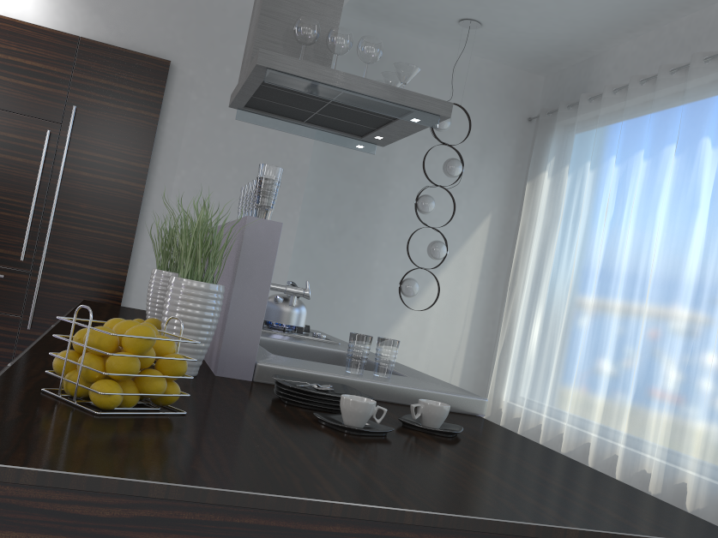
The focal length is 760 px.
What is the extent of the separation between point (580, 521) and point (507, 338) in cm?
554

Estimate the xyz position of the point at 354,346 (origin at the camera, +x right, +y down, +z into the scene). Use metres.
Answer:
(-0.01, 0.23, 2.26)

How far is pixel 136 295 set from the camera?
5.27 meters

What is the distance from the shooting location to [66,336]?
143 cm

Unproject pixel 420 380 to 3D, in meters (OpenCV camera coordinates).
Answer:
(0.20, 0.36, 2.47)

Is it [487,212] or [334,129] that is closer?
[334,129]

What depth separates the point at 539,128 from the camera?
680 centimetres

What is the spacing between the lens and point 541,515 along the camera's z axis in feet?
3.89

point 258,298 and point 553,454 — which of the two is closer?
point 553,454

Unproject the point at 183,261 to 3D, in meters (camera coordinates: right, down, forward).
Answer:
(-0.45, -0.02, 1.95)

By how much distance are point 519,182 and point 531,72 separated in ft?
3.35

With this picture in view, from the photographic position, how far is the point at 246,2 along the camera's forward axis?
5455 millimetres

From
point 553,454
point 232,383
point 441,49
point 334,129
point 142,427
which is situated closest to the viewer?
point 142,427

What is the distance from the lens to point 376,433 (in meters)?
1.60

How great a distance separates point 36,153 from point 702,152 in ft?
14.1

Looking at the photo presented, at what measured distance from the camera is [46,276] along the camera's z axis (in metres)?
5.05

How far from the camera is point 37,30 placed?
501 cm

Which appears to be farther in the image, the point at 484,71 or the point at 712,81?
the point at 484,71

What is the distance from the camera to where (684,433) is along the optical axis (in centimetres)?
446

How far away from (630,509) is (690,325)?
11.5 feet

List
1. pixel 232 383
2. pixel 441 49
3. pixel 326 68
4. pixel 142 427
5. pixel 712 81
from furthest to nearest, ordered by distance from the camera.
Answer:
pixel 441 49 → pixel 712 81 → pixel 326 68 → pixel 232 383 → pixel 142 427

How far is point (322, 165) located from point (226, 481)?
18.4ft

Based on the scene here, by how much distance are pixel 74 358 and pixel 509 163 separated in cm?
606
